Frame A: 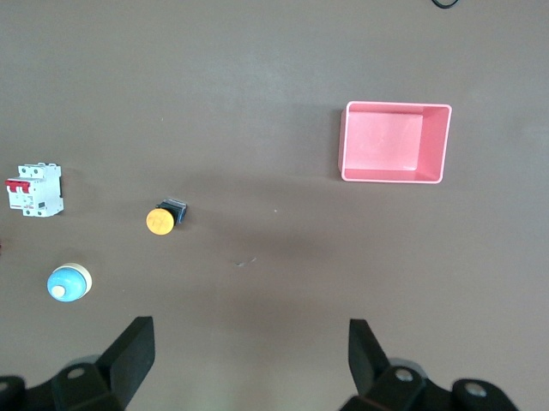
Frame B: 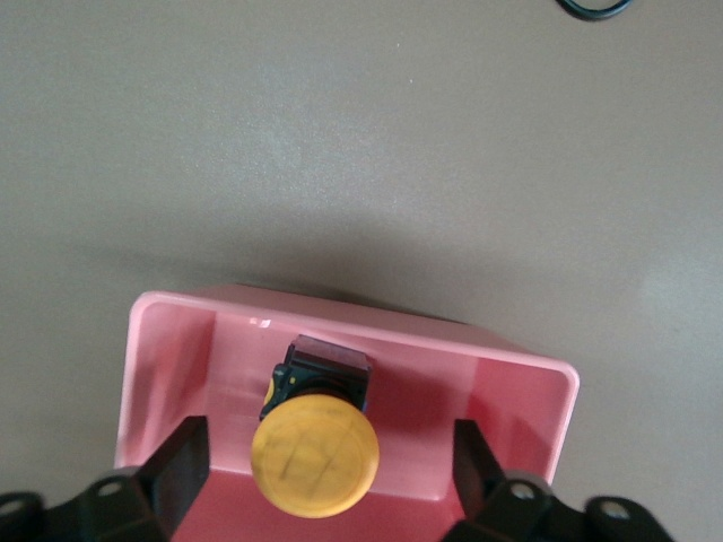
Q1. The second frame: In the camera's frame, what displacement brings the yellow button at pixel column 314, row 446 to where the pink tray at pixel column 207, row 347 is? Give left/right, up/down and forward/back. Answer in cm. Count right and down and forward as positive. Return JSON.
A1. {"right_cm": -5.6, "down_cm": -1.7, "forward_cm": 6.9}

